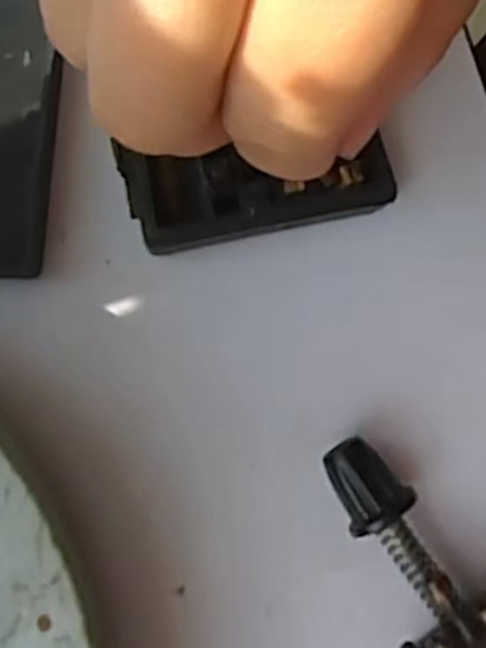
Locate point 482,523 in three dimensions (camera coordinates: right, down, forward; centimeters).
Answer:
(4.7, 3.8, 16.7)

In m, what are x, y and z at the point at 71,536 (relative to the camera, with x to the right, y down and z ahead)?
(-0.031, 0.037, 0.143)

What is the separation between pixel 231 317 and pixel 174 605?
5.8 centimetres

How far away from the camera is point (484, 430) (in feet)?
0.557

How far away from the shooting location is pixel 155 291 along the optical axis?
0.171m

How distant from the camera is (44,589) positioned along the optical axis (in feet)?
0.448

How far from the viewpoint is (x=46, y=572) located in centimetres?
13.7

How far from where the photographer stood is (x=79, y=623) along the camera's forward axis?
0.136 m

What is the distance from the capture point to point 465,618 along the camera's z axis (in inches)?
5.89

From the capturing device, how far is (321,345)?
0.171 m

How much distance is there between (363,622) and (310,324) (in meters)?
0.058

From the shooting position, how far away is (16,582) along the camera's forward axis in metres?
0.137

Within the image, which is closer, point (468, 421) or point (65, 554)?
point (65, 554)

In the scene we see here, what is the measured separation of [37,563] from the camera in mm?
137

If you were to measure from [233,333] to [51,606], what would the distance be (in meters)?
0.065

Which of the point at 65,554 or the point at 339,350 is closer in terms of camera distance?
the point at 65,554

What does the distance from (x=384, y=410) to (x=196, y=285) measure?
4.8cm

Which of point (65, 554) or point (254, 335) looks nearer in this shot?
point (65, 554)

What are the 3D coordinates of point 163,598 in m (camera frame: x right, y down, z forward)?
(-0.016, 0.053, 0.161)

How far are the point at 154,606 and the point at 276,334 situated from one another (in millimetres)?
59
